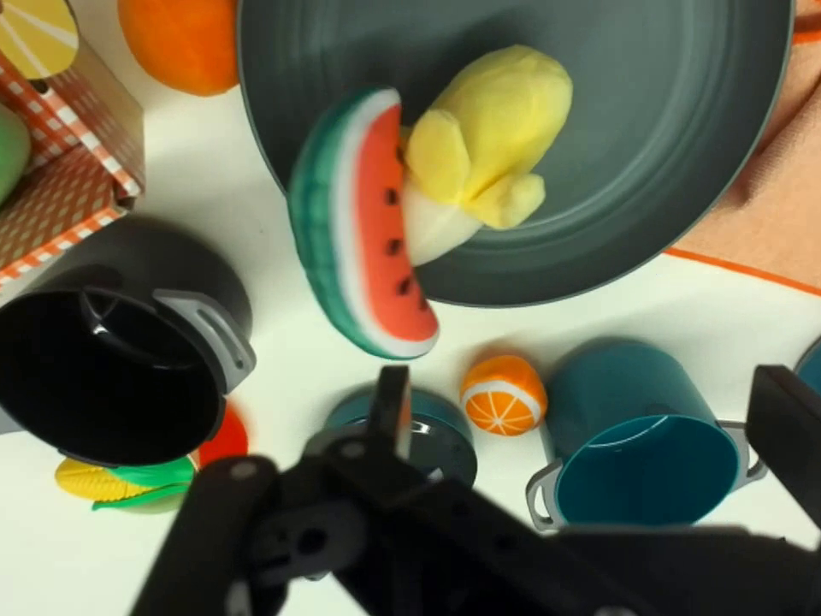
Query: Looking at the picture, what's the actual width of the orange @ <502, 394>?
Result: Something like 5.2 centimeters.
